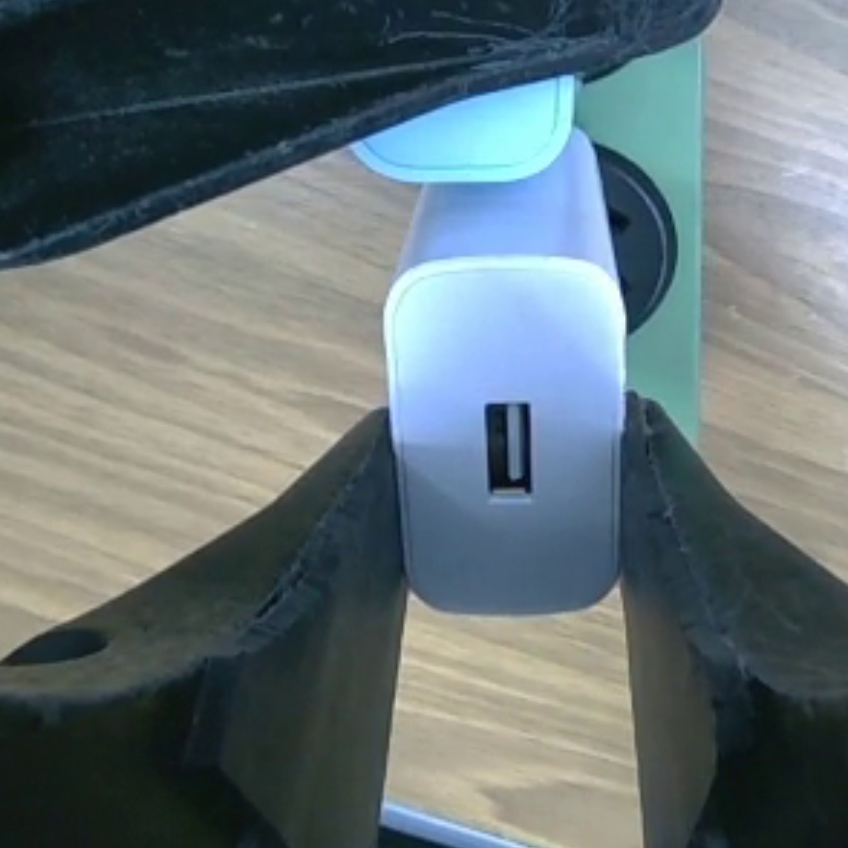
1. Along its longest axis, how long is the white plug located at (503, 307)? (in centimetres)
5.0 cm.
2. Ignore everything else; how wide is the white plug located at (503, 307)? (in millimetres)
25 mm.
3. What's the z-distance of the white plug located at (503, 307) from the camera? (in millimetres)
120 mm.
